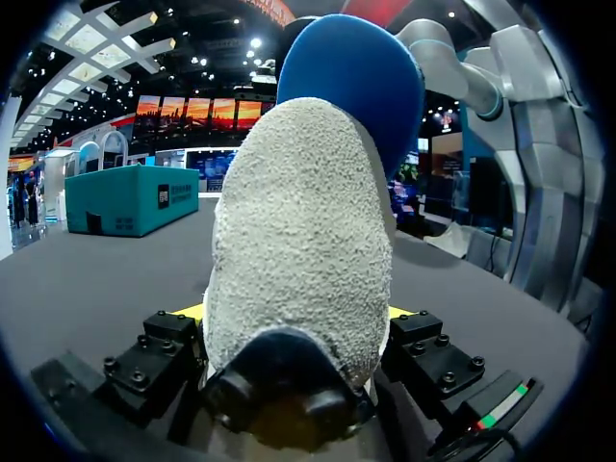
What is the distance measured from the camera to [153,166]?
0.33 metres

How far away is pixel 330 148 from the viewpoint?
0.199ft

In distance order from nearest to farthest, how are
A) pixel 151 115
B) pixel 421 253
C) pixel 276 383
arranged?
pixel 276 383 < pixel 421 253 < pixel 151 115

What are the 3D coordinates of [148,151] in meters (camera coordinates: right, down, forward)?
(-4.278, -2.202, 4.274)

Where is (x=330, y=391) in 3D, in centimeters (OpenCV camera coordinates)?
(0.8, 4.4, 4.2)

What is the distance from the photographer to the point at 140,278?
175mm

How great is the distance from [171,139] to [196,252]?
19.686 feet

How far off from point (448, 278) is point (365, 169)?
0.847 ft

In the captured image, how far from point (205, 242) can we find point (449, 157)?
5321 mm

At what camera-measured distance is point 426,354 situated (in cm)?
5.2

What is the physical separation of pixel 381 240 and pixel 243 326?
0.05m

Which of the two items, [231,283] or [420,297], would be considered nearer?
[231,283]

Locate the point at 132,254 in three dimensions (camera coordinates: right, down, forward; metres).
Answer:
(-0.257, 0.039, 0.233)

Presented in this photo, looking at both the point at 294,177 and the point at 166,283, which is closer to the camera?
the point at 294,177

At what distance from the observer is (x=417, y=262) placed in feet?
0.94

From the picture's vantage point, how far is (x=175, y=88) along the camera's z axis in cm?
402.3

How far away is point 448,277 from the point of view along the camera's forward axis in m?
0.23

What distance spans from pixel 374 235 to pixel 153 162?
6222 mm

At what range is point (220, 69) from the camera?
410.5 cm

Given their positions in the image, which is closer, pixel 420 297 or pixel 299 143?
pixel 299 143

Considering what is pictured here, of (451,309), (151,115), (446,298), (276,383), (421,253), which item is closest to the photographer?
(276,383)

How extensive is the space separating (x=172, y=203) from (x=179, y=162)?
5.47 m

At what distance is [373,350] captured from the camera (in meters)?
0.06
